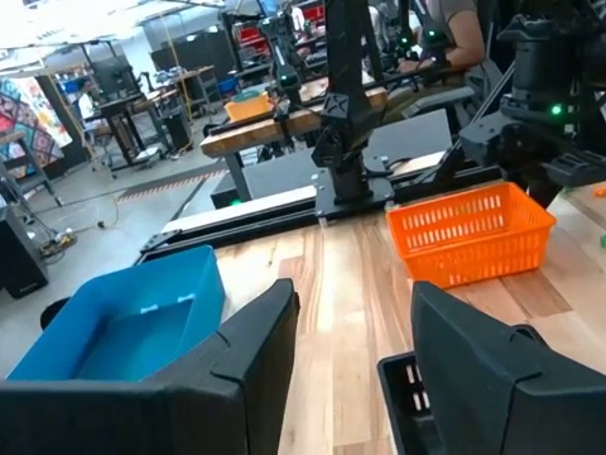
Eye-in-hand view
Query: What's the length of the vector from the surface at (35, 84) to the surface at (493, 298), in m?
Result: 5.699 metres
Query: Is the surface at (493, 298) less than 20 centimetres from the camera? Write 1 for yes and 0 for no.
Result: 0
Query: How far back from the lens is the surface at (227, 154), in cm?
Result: 170.5 centimetres
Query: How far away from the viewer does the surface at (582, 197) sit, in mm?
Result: 495 millimetres
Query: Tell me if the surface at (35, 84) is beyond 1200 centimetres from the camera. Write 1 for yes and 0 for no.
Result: 0
